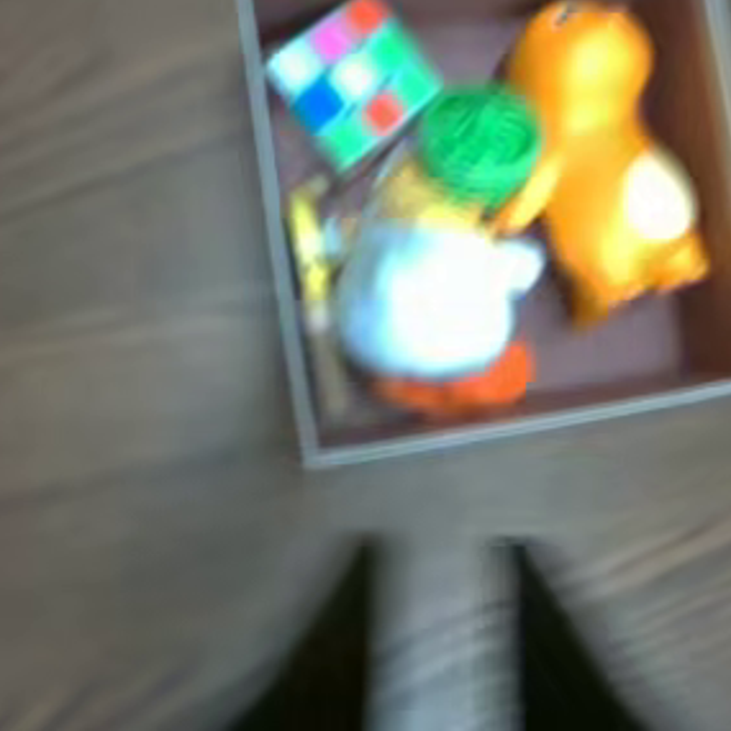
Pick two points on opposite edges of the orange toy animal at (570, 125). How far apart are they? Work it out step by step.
Real span ≈ 12.9 cm
Edge pixels: (539, 14), (620, 300)
Span in pixels = √((620 − 539)² + (300 − 14)²) = 297 px
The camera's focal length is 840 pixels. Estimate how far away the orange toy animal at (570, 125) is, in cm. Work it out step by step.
Depth = focal length × real span ÷ span in pixels = 840 × 12.9 ÷ 297 = 36.5 cm
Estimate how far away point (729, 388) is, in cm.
32.7
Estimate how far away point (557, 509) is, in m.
0.407
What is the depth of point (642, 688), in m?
0.407
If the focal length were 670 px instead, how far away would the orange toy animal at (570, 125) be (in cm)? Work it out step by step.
Depth = focal length × real span ÷ span in pixels = 670 × 12.9 ÷ 297 = 29.1 cm
